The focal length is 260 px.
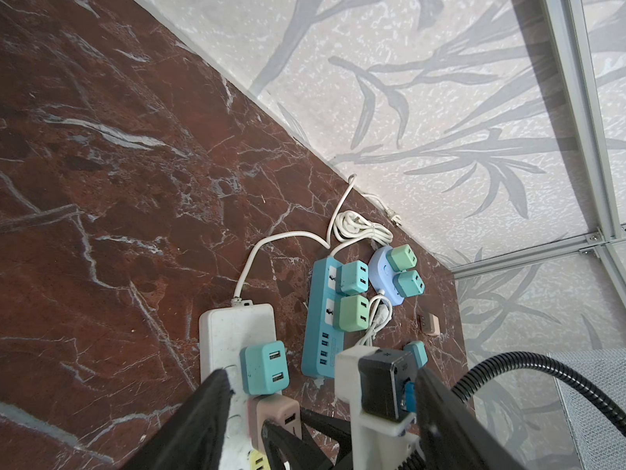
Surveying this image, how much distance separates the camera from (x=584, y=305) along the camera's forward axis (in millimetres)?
635

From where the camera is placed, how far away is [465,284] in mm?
868

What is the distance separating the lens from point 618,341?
1.871ft

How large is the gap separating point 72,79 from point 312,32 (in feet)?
1.000

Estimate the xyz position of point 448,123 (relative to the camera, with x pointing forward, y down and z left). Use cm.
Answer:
(48.3, -19.6, -25.4)

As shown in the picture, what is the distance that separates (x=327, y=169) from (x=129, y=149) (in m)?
0.337

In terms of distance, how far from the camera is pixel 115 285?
9.92 inches

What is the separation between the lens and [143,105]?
0.321 metres

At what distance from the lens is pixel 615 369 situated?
527mm

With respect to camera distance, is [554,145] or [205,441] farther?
[554,145]

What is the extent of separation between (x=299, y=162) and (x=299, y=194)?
64 millimetres

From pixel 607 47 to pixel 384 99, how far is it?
0.310m

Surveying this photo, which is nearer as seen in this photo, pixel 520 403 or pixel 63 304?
pixel 63 304

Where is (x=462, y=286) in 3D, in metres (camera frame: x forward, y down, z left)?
(0.868, 0.160, -0.504)

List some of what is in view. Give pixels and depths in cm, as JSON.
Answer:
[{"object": "pink plug", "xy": [277, 410], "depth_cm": 23.1}, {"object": "teal plug", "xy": [263, 368], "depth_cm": 24.4}]

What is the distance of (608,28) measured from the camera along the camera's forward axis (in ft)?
1.111

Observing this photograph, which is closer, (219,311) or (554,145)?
(219,311)

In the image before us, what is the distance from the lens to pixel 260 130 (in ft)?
1.457
